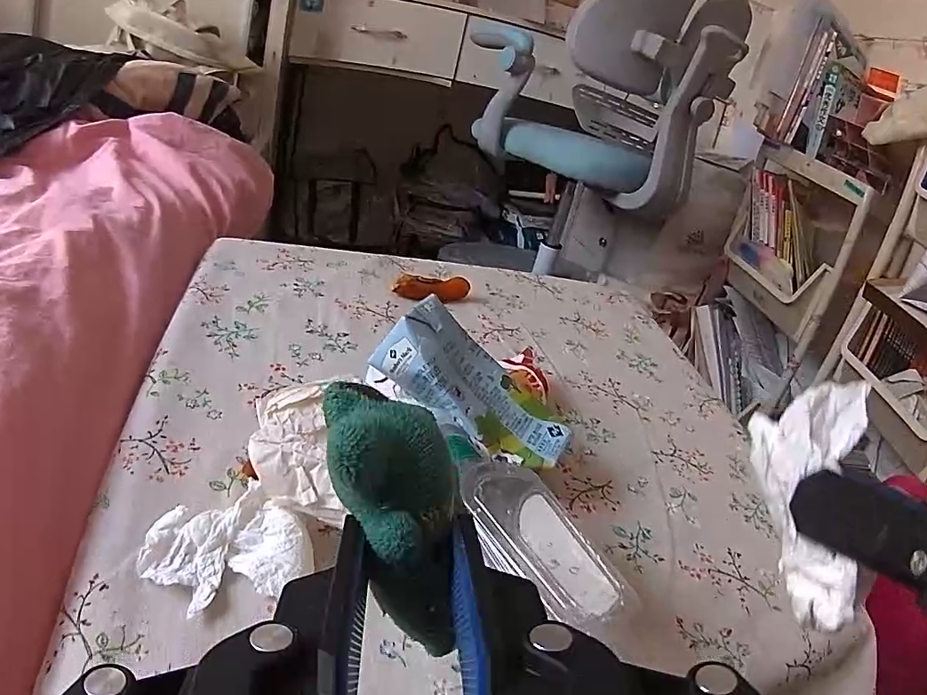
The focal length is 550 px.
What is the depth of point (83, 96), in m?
0.608
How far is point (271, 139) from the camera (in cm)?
114.3
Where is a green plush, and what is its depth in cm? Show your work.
Position in the image: (387, 456)
Edges: (361, 527), (455, 497)
Size in the image = sqrt((455 - 361)^2 + (527 - 497)^2) = 99 px
Actual size: about 2.1 cm
Depth = focal length * actual size / size in the image = 550 * 2.1 / 99 = 11.7 cm
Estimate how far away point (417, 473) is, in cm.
11.4
